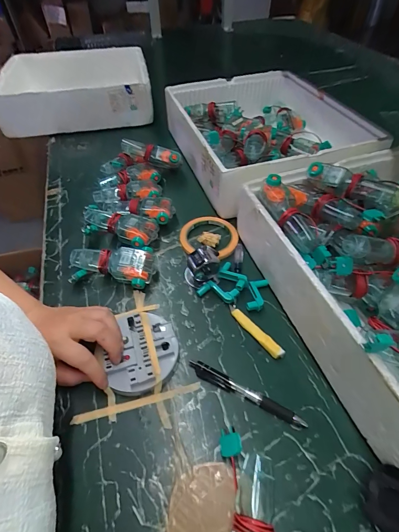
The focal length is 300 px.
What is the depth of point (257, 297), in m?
0.43
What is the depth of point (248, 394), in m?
0.34
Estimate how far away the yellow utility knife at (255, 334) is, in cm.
40.0
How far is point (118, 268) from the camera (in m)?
0.44
